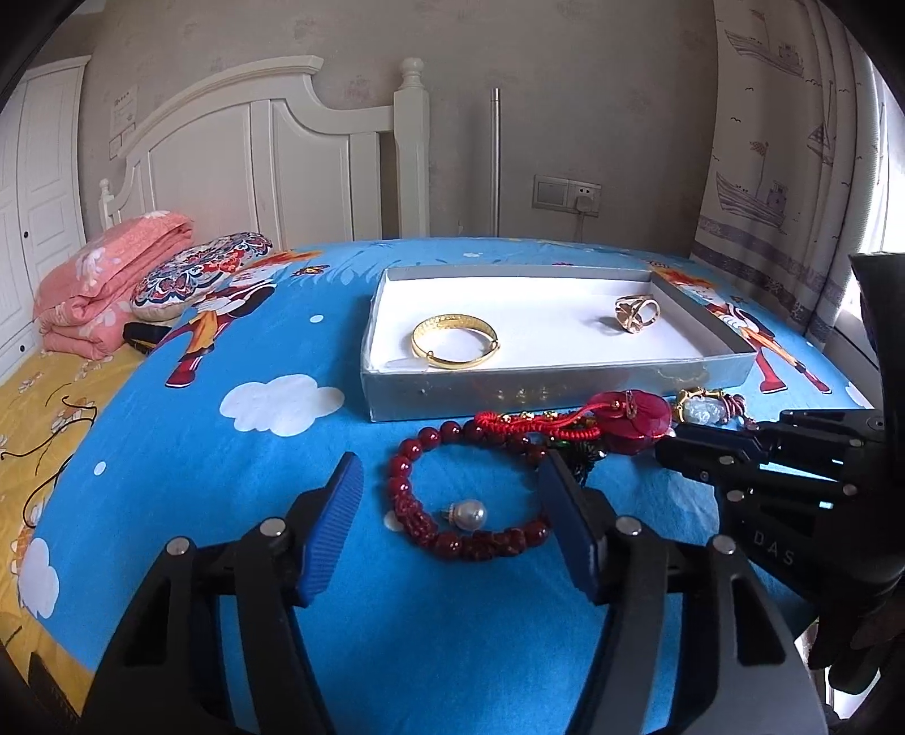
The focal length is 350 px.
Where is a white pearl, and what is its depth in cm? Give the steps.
Position in the image: (469, 514)
Opposite edges: (447, 515), (486, 515)
Apparent size = 486 - 447 = 39 px
Actual size: about 1.6 cm
Depth = focal length * actual size / apparent size = 350 * 1.6 / 39 = 14.4 cm
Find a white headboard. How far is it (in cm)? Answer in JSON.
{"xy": [246, 149], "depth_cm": 73.7}
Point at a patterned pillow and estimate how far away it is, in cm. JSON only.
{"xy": [199, 269], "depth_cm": 54.0}
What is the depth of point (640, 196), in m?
0.732
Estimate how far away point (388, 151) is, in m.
0.738
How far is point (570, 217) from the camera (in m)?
0.802
